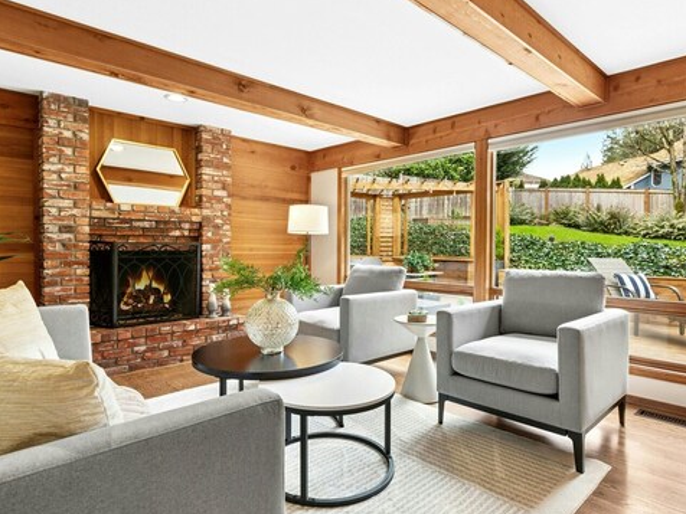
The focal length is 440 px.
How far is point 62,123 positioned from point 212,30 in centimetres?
184

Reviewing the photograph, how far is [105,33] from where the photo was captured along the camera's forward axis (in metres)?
2.54

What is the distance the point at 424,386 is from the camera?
119 inches

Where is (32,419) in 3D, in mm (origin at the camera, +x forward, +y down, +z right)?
(862, 314, -600)

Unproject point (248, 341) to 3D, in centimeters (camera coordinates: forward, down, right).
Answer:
(256, 49, -54)

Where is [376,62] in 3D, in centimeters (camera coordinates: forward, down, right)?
(293, -129, 23)

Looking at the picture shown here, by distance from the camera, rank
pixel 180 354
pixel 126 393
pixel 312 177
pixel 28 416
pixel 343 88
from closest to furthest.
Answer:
pixel 28 416 < pixel 126 393 < pixel 343 88 < pixel 180 354 < pixel 312 177

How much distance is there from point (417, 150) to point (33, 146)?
338cm

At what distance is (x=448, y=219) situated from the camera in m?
4.50

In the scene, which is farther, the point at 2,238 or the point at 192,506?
the point at 2,238

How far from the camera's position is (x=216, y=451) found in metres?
0.99

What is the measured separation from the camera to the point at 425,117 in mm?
4160

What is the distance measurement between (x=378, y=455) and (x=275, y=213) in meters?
3.58

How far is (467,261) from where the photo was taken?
4.20m

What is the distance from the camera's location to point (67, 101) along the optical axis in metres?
3.56

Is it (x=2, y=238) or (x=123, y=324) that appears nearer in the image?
(x=2, y=238)

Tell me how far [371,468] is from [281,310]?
870 millimetres

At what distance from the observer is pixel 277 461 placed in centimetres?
111

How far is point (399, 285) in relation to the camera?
3779 mm

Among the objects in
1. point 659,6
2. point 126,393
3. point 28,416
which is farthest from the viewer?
point 659,6

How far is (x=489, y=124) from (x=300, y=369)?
111 inches

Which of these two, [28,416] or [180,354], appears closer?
[28,416]

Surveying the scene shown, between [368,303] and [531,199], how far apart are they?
5.50ft
